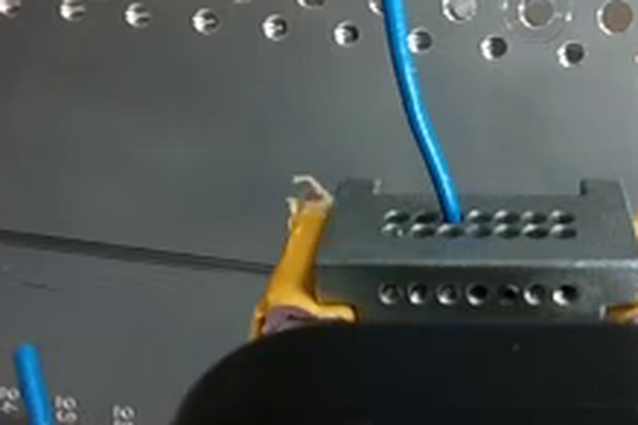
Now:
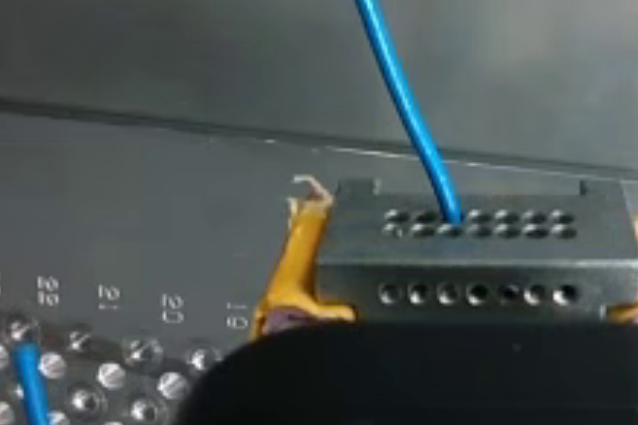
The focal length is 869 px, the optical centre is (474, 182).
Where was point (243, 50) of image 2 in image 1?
hidden
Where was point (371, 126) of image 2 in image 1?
hidden
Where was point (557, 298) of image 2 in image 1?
moved
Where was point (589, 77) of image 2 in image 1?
out of view
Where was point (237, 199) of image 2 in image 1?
hidden
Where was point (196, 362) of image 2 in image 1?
out of view
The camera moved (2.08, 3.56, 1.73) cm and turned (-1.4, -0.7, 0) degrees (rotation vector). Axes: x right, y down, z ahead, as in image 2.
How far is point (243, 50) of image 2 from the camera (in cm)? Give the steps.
Match in image 1: hidden, so can't triangulate
Estimated depth: about 22.9 cm
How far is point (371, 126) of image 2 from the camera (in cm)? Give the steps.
Match in image 1: hidden, so can't triangulate
Estimated depth: about 22.7 cm
